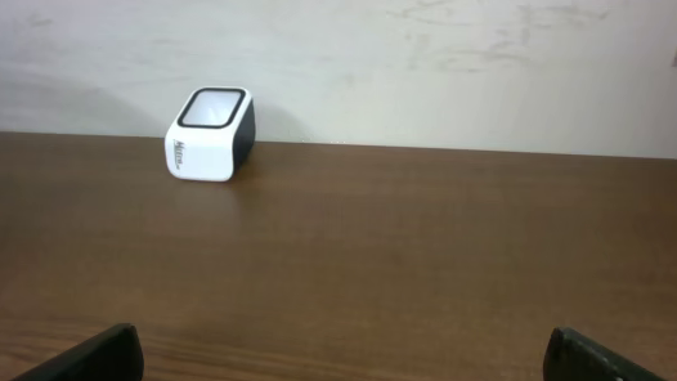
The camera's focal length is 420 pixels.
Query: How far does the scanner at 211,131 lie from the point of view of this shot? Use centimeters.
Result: 51.5 centimeters, roughly.
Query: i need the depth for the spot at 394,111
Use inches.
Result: Depth: 23.8 inches.
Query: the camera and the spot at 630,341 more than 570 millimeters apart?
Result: nope
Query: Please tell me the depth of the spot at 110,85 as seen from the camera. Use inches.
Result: Approximately 25.4 inches.
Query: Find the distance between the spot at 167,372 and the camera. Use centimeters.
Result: Approximately 28.5 centimeters.
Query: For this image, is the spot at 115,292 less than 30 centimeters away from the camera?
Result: nope
